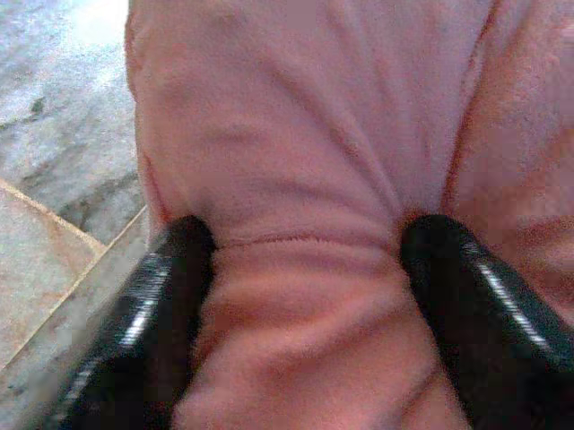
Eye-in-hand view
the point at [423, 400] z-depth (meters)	0.07
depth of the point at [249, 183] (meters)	0.07
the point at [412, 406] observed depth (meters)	0.06
